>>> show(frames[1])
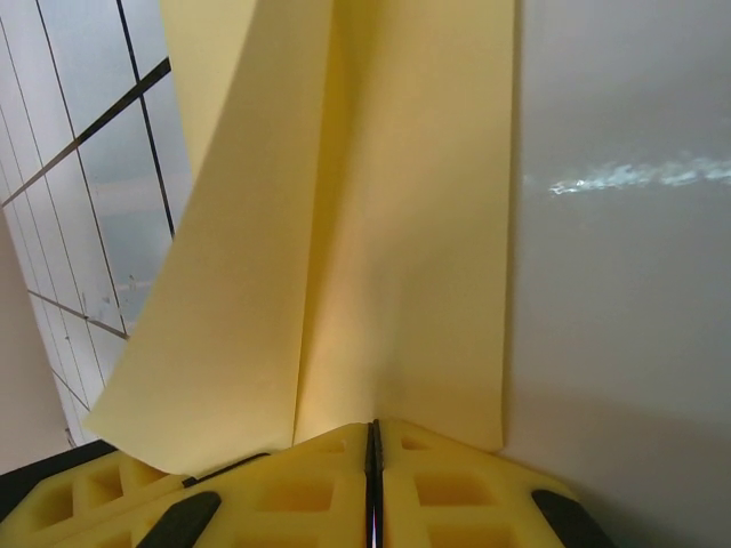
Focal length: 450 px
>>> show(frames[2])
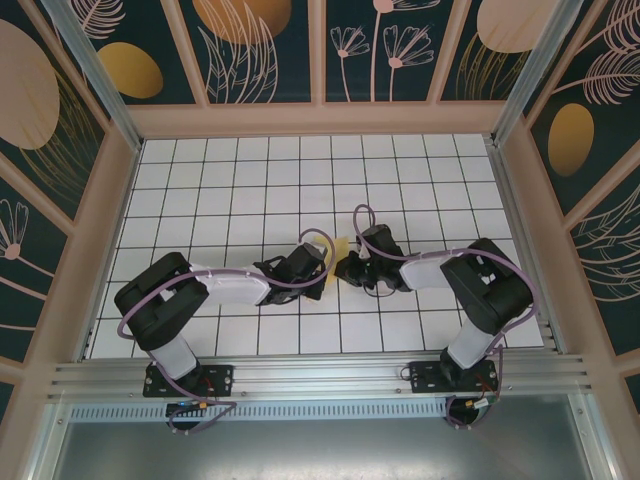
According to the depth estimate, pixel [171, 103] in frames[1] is one hundred thirty-one millimetres from the camera.
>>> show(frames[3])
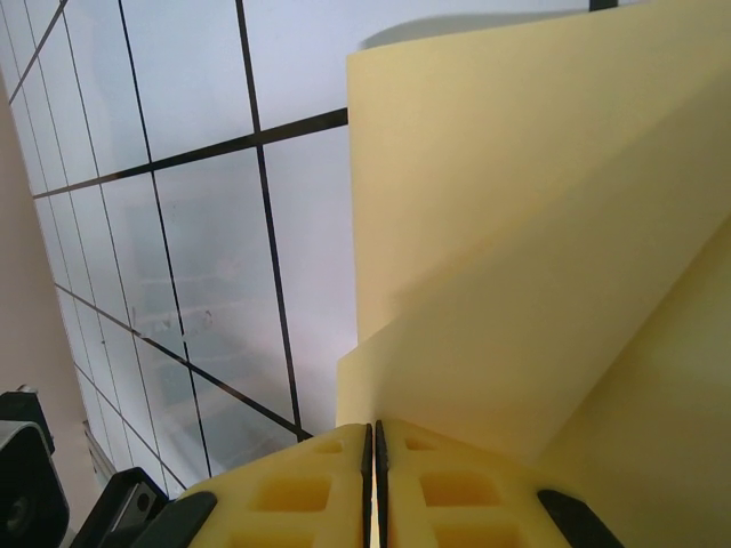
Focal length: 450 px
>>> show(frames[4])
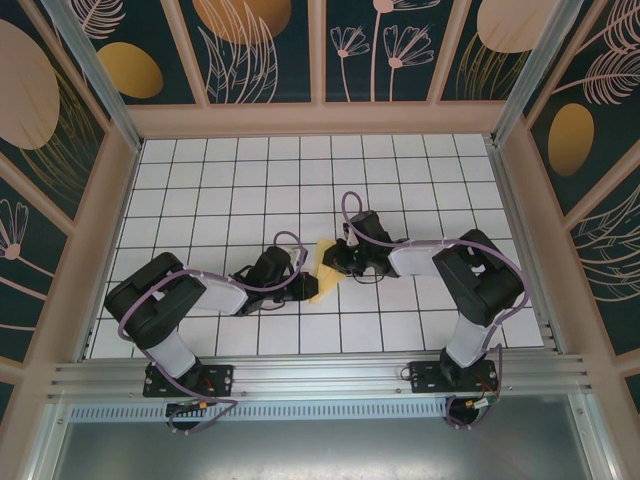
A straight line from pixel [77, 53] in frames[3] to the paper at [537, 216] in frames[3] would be two hundred ninety-three millimetres long.
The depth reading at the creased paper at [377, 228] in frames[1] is eighty-three millimetres.
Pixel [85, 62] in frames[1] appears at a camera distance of one hundred seventy-eight millimetres.
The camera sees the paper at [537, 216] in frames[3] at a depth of seventy-seven millimetres.
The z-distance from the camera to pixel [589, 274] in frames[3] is seventy-four millimetres.
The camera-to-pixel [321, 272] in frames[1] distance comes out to ninety-eight millimetres.
